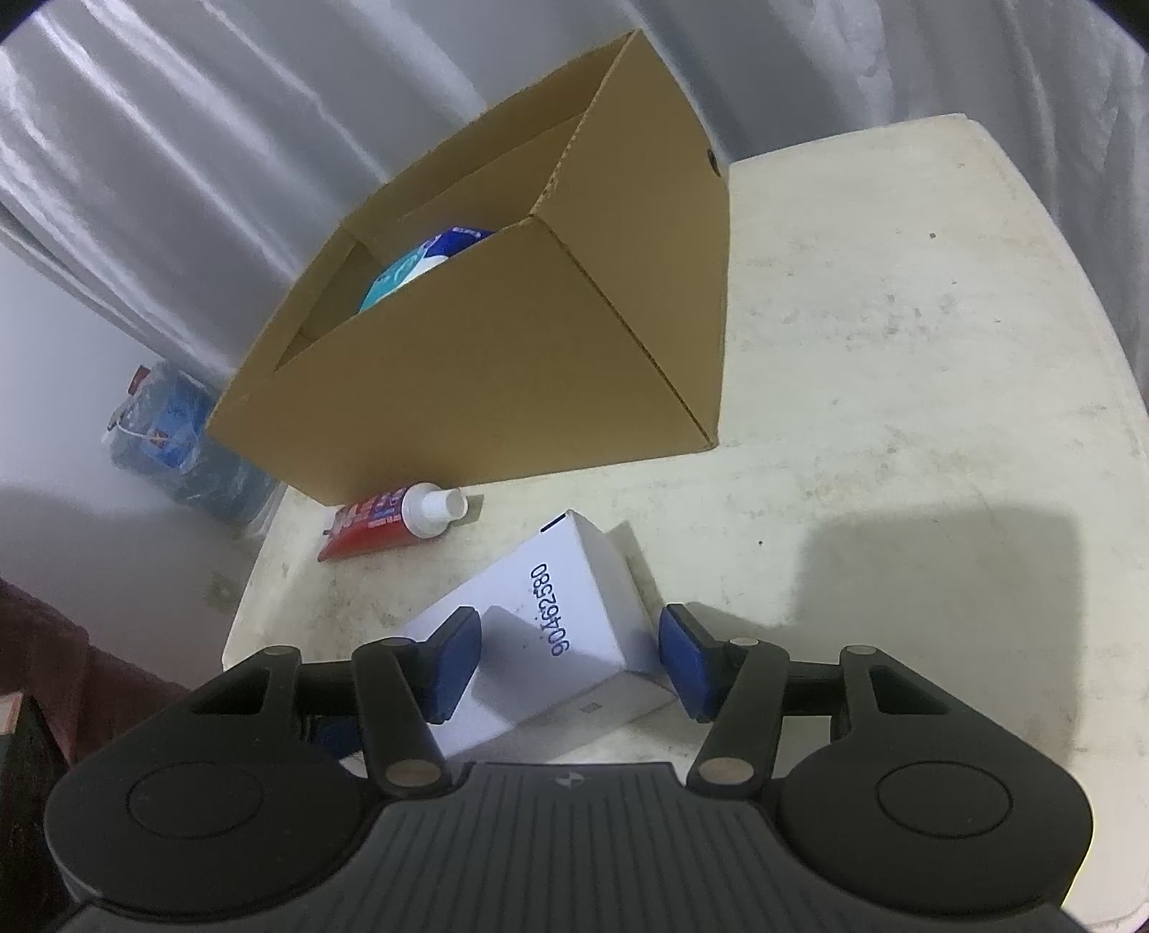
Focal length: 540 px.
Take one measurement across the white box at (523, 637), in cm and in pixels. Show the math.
Real size ≈ 5.7 cm
Opposite edges: (488, 567), (578, 746)
Size in pixels = √((578 − 488)² + (746 − 567)²) = 200 px
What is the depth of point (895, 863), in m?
0.039
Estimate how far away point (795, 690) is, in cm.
8.3
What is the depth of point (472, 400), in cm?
20.0
